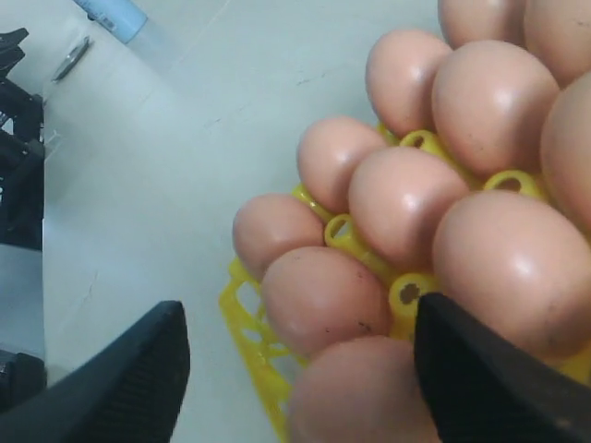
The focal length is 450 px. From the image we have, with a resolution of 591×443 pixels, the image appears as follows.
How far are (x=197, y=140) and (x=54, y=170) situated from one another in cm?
47.5

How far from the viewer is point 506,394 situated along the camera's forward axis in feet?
0.236

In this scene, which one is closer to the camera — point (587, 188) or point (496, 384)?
point (496, 384)

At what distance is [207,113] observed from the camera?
49.8 cm

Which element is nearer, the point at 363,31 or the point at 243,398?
the point at 243,398

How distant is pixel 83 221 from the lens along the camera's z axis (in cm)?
56.5

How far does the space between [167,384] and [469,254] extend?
0.085 metres

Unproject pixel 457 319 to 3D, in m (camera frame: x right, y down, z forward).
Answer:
(0.034, 0.024, 0.096)

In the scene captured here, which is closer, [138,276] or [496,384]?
[496,384]

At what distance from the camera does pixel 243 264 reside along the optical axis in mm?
208

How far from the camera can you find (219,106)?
486 mm

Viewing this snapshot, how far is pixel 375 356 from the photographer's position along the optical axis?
0.119m

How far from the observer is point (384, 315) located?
15.9cm

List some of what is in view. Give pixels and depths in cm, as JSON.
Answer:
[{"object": "egg", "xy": [360, 398], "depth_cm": 11.3}]

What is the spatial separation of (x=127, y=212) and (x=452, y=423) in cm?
45.9

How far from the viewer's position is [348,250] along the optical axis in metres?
0.178

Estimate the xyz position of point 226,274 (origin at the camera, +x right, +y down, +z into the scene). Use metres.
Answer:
(-0.046, 0.048, 0.312)

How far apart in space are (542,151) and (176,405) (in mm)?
125
